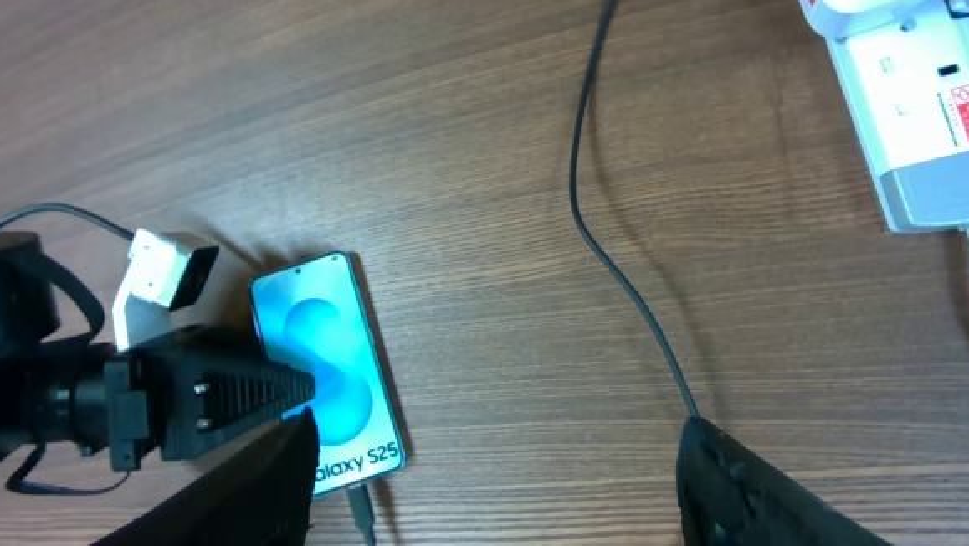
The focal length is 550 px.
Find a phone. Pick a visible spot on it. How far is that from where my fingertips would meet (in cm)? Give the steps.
Where the fingertips would meet: at (495, 442), depth ~ 9.5 cm
Phone: at (310, 319), depth ~ 35.2 cm
Forward = object depth - fingertip depth = 35.2 - 9.5 = 25.7 cm
Right of the fingertips ~ -12.1 cm
Down from the fingertips ~ 1.5 cm
Straight-line distance = sqrt(forward**2 + right**2 + down**2) = sqrt(25.7**2 + (-12.1)**2 + 1.5**2) = 28.4 cm
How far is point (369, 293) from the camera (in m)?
0.358
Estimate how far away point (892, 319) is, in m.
0.268
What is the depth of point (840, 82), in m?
0.286
